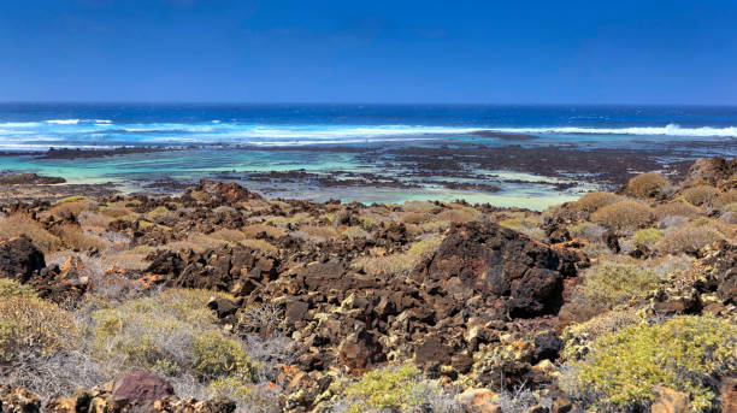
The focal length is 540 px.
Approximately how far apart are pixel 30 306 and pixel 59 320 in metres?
0.45

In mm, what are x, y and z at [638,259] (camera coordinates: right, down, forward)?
(4844, 949, 9695)

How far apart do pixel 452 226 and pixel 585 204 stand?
1135cm

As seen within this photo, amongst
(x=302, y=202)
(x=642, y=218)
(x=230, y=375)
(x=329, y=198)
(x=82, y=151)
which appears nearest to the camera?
(x=230, y=375)

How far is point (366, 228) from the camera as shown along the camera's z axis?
16.4 meters

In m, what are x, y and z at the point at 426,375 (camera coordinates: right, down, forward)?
(0.51, 1.47, 4.72)

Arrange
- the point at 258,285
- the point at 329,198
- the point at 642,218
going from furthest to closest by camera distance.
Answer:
1. the point at 329,198
2. the point at 642,218
3. the point at 258,285

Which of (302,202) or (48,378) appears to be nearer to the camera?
(48,378)

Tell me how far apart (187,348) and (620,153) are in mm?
49406

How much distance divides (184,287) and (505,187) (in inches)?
1022

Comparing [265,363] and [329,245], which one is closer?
[265,363]

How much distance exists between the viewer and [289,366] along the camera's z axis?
5.37 metres

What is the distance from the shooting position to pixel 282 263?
940 centimetres

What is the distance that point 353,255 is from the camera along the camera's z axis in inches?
435

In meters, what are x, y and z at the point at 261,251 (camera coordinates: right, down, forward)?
(-2.33, 0.97, 11.83)

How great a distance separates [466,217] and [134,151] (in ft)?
126

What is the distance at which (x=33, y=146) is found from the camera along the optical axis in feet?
165

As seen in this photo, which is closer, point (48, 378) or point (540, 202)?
point (48, 378)

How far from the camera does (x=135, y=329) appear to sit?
16.8ft

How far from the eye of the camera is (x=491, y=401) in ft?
13.3

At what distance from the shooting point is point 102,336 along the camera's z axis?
4984mm

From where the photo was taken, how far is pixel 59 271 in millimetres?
8008

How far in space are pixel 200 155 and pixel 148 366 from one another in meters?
43.3
